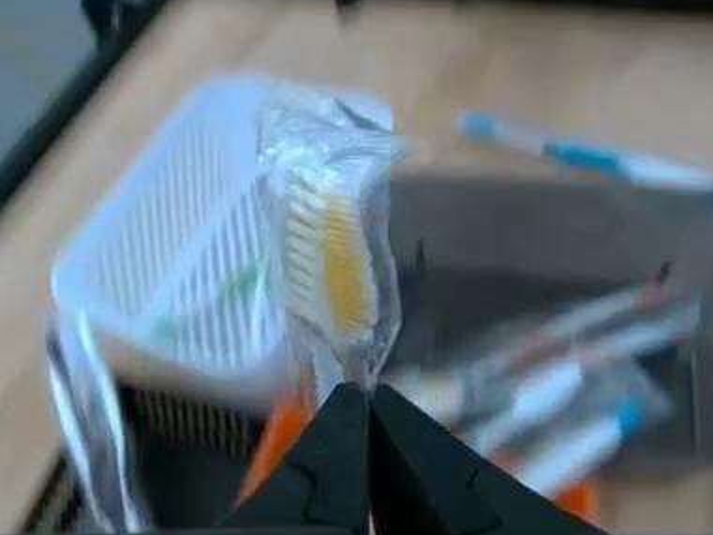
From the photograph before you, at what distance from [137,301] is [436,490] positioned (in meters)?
0.367

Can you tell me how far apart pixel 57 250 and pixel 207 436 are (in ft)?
0.730

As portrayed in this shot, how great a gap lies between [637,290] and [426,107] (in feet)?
0.705

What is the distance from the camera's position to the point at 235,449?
0.336 meters

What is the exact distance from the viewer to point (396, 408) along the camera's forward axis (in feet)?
0.305

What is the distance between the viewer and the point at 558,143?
448 millimetres

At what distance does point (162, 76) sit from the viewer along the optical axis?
1.847 feet

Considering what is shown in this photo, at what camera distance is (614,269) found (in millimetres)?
374

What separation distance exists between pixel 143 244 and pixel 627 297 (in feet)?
0.986

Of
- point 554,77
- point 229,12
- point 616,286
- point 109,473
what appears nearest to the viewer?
point 109,473

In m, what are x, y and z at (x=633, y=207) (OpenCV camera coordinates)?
(0.146, -0.031, 0.338)

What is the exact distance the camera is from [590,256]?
36.9cm

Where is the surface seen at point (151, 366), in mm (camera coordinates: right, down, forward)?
(-111, 53, 316)

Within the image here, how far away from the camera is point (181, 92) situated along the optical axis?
545 mm

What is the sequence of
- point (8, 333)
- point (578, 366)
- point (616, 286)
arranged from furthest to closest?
point (8, 333), point (616, 286), point (578, 366)

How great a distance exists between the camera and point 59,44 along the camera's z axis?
2162 mm

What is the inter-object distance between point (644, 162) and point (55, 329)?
15.17 inches

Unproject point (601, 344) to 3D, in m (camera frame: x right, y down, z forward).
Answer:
(0.134, 0.043, 0.346)

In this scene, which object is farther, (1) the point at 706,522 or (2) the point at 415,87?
(2) the point at 415,87

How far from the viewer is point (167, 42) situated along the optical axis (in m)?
0.593

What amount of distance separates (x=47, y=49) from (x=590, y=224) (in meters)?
2.330

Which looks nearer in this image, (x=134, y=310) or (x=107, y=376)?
(x=107, y=376)

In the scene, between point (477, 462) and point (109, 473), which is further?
point (109, 473)
